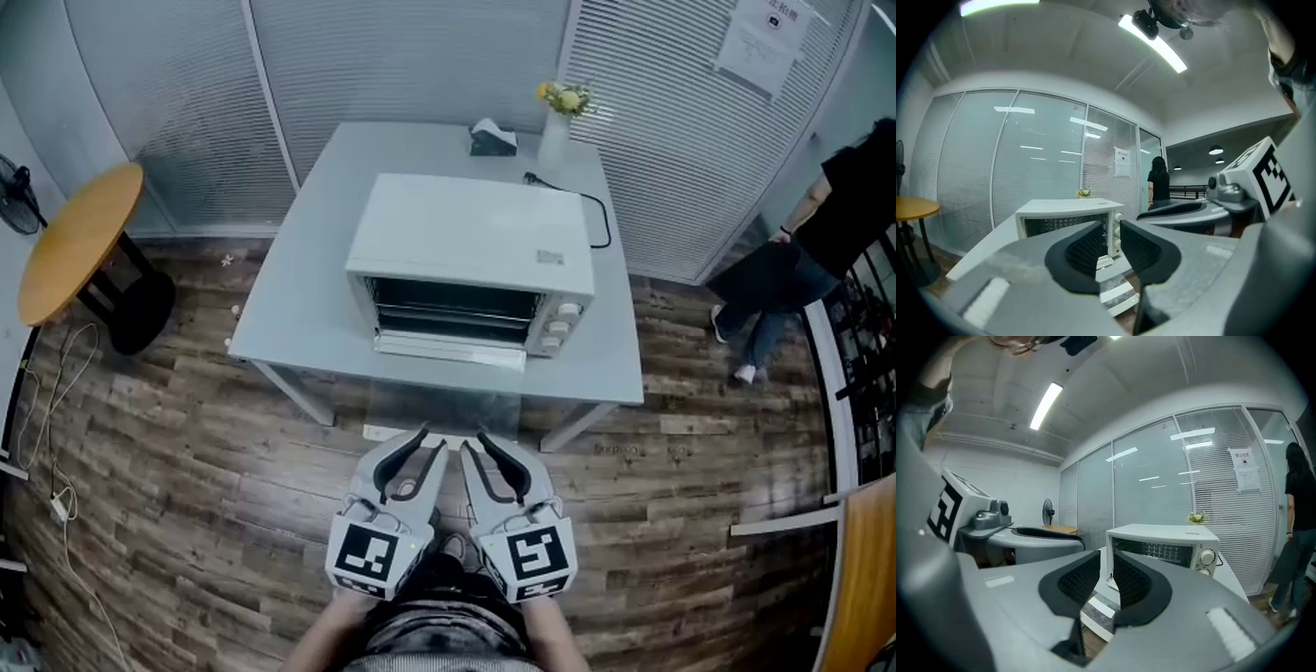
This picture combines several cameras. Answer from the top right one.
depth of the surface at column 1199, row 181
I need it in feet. 10.1
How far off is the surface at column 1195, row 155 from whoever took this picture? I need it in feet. 10.8
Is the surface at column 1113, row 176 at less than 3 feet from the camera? No
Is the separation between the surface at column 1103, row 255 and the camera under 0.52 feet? No
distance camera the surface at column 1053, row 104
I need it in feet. 3.9
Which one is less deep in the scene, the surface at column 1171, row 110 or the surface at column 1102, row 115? surface at column 1102, row 115
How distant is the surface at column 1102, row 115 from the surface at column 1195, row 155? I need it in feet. 13.4
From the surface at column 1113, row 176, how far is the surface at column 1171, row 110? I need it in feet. 8.4
